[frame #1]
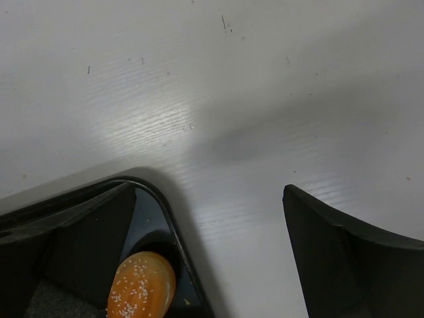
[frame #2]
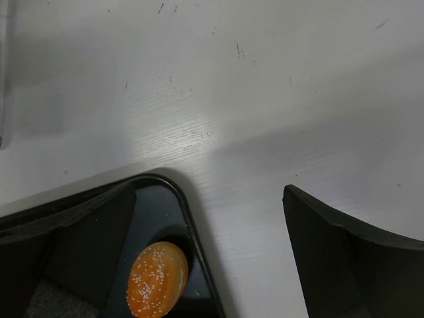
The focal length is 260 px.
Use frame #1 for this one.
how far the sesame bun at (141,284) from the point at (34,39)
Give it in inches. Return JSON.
{"result_in": 8.5}

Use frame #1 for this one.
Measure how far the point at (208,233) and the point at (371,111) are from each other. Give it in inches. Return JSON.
{"result_in": 6.6}

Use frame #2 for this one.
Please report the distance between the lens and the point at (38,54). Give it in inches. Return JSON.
{"result_in": 10.6}

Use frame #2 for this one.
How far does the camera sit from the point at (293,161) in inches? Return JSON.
{"result_in": 9.6}

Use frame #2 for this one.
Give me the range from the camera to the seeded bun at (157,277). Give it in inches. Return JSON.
{"result_in": 9.2}

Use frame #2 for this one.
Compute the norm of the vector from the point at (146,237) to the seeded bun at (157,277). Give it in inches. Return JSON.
{"result_in": 2.1}

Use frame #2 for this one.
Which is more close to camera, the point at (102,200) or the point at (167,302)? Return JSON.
{"result": "point at (102,200)"}

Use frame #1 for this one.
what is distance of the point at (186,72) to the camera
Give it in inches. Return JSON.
{"result_in": 8.1}

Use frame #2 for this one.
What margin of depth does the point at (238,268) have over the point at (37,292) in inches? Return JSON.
{"result_in": 7.7}

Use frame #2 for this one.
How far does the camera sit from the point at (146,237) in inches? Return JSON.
{"result_in": 10.9}

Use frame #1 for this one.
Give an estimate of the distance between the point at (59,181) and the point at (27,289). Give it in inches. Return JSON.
{"result_in": 7.6}

